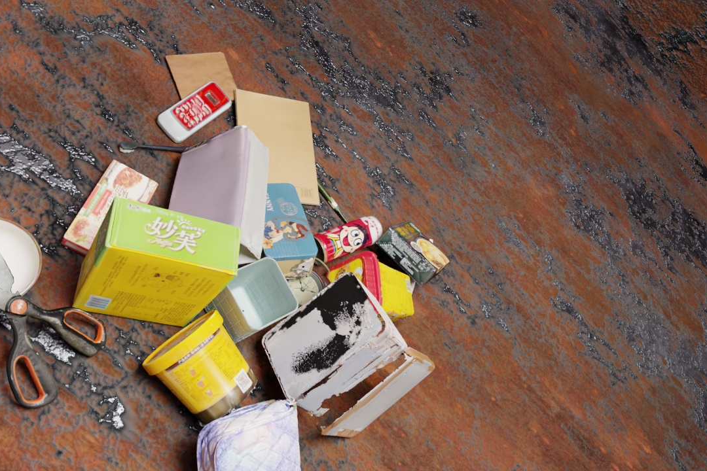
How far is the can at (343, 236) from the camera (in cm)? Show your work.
Opposite edges: (320, 248), (381, 225)
Real size ≈ 11.5 cm
Size in the image = √((381 − 320)² + (248 − 225)²) = 65 px
Focal length ≈ 600 px
Depth = focal length × real size ÷ size in the image = 600 × 11.5 ÷ 65 = 106.2 cm
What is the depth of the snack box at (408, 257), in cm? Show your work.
Opposite edges: (388, 228), (437, 274)
Real size ≈ 12.2 cm
Size in the image = √((437 − 388)² + (274 − 228)²) = 67 px
Depth = focal length × real size ÷ size in the image = 600 × 12.2 ÷ 67 = 109.3 cm
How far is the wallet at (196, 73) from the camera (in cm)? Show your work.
Opposite edges: (166, 56), (234, 98)
Real size ≈ 14.3 cm
Size in the image = √((234 − 166)² + (98 − 56)²) = 80 px
Depth = focal length × real size ÷ size in the image = 600 × 14.3 ÷ 80 = 107.2 cm
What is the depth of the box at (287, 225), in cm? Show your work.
Opposite edges: (288, 183), (288, 279)
Real size ≈ 15.4 cm
Size in the image = 279 − 183 = 96 px
Depth = focal length × real size ÷ size in the image = 600 × 15.4 ÷ 96 = 96.2 cm
